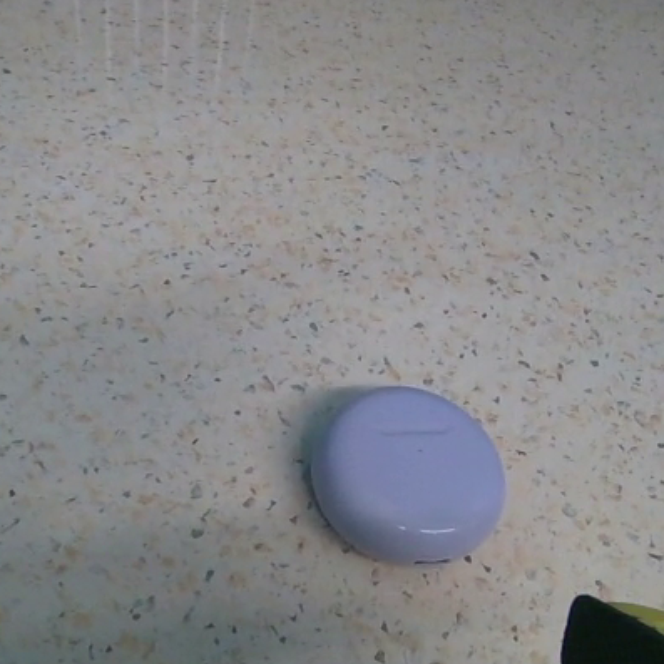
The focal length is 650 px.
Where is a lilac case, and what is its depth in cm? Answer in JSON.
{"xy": [408, 474], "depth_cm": 15.7}
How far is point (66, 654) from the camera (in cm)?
14.4
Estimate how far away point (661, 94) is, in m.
0.339
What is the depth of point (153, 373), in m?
0.193
